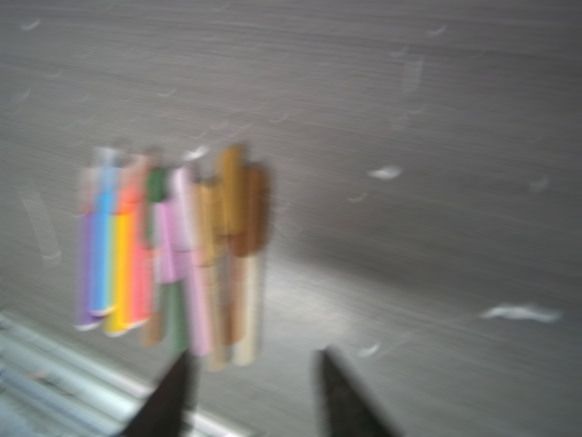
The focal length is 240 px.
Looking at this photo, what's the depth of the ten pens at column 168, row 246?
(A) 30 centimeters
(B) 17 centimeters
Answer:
(B) 17 centimeters
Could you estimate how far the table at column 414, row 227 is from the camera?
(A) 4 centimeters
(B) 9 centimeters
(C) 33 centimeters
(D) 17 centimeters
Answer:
(D) 17 centimeters
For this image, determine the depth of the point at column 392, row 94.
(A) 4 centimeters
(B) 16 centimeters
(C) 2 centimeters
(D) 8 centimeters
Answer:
(B) 16 centimeters
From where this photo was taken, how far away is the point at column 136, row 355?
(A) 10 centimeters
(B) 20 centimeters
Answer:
(B) 20 centimeters
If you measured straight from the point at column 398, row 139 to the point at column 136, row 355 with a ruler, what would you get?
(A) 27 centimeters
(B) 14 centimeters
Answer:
(A) 27 centimeters
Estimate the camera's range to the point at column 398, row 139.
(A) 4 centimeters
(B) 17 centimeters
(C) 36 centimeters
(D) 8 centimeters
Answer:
(B) 17 centimeters
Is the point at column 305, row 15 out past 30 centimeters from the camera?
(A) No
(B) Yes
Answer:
(A) No
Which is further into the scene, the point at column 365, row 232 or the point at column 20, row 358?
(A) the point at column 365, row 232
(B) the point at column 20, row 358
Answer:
(B) the point at column 20, row 358
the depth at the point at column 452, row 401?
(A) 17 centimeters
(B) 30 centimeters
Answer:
(A) 17 centimeters
